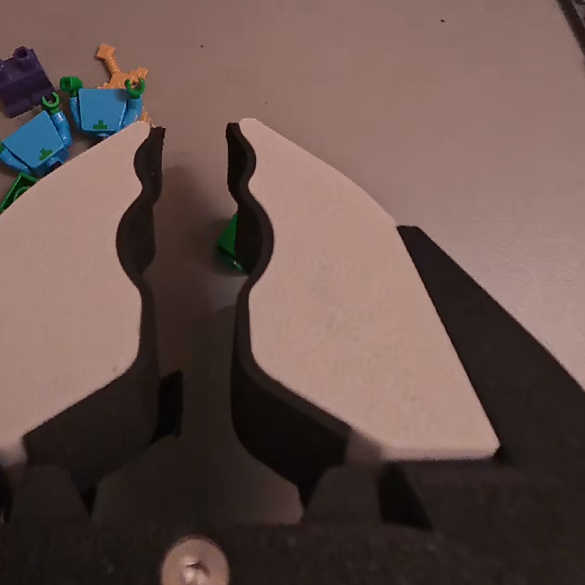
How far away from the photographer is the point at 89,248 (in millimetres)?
87

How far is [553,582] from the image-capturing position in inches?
2.53

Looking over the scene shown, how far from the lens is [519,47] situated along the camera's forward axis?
18.5 cm

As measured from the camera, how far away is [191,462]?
0.155 m

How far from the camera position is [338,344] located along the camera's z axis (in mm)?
80
